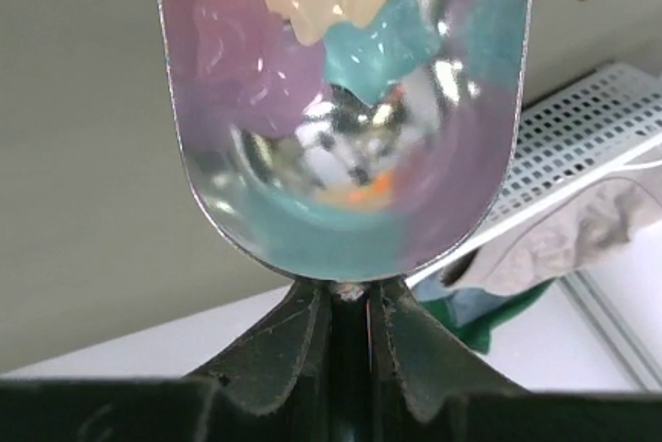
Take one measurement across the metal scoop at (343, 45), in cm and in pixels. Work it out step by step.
Real size ≈ 6.6 cm
Opposite edges: (167, 45), (525, 45)
Size in the image = 525 - 167 = 358 px
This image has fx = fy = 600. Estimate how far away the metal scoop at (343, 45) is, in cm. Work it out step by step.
Depth = focal length × real size / size in the image = 600 × 6.6 / 358 = 11.1 cm
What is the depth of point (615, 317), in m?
0.772
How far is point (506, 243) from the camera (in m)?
0.560
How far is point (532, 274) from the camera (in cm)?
64.4
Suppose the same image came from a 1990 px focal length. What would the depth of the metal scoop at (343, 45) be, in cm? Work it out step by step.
Depth = focal length × real size / size in the image = 1990 × 6.6 / 358 = 36.7 cm
